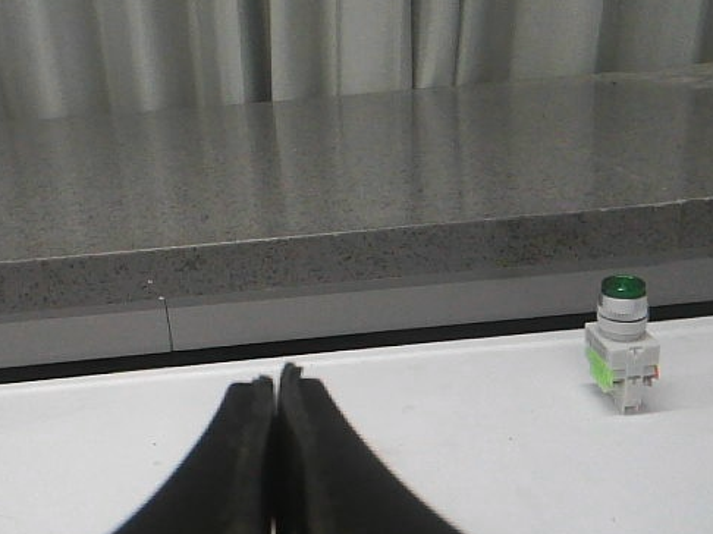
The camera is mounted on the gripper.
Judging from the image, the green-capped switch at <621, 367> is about 3.2 in long.
